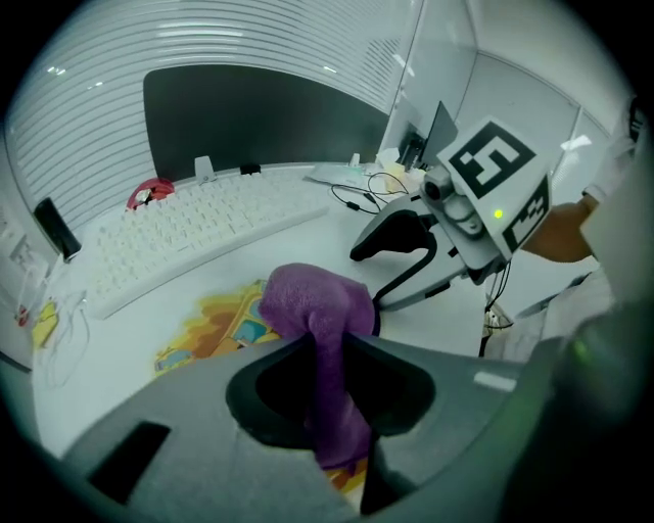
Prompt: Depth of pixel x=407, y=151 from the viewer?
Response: 563 millimeters.

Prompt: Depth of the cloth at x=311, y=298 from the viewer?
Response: 109 millimeters.

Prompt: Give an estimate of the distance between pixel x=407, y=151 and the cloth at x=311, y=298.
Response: 779 millimeters.

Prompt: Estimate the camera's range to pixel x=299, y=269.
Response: 123 millimeters.

